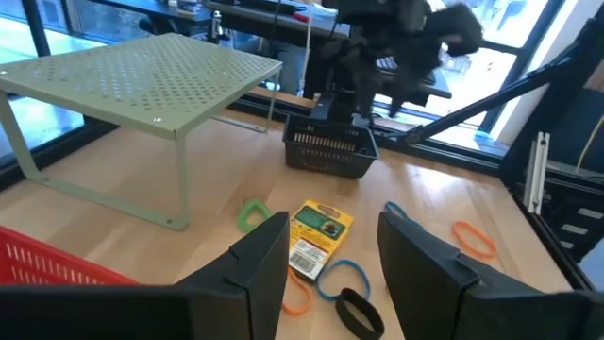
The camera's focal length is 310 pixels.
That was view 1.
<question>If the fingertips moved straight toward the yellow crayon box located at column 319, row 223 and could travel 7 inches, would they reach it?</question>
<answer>no</answer>
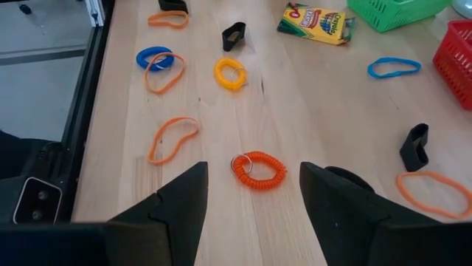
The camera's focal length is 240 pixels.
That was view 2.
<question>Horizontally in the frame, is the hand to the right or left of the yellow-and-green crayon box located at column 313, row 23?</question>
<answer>left</answer>
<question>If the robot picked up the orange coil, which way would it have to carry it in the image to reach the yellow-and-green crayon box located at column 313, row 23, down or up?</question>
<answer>up</answer>
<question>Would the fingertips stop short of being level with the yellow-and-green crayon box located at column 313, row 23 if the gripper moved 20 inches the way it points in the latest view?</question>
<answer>no</answer>
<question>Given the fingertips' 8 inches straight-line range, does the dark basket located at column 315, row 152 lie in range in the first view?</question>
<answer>no</answer>
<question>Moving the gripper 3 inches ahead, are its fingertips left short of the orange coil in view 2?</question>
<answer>yes</answer>
